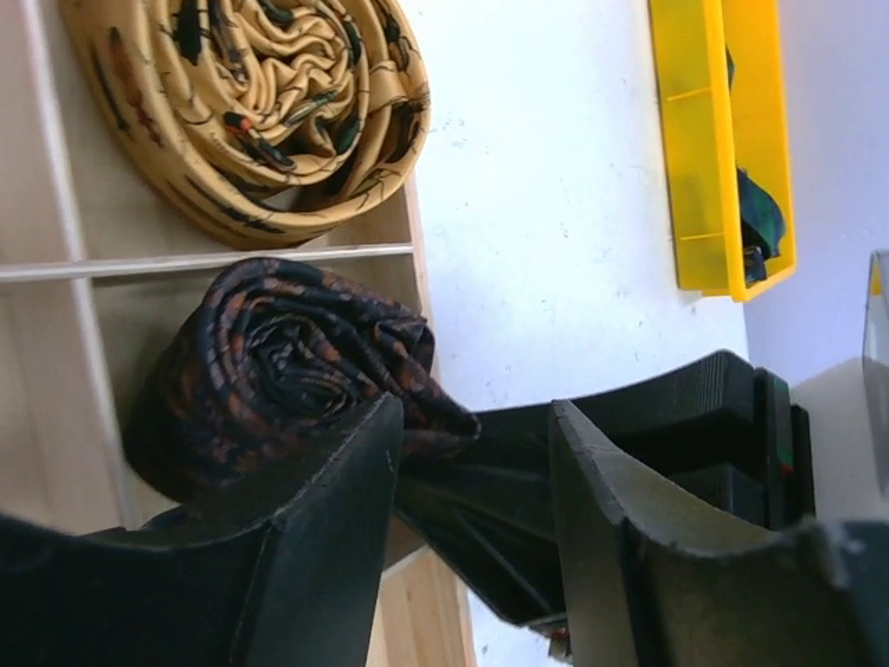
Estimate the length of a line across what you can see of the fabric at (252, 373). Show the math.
True span ~ 8.1 cm
Edges: (141, 393), (434, 342)
Span in the image = sqrt((434 - 141)**2 + (393 - 342)**2) = 297 px
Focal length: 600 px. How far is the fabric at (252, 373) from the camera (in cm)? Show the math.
Depth = focal length * true span / span in the image = 600 * 8.1 / 297 = 16.4 cm
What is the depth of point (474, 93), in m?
0.328
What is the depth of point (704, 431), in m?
0.159
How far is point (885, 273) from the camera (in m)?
0.124
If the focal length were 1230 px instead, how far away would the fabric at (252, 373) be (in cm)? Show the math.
Depth = focal length * true span / span in the image = 1230 * 8.1 / 297 = 33.5 cm
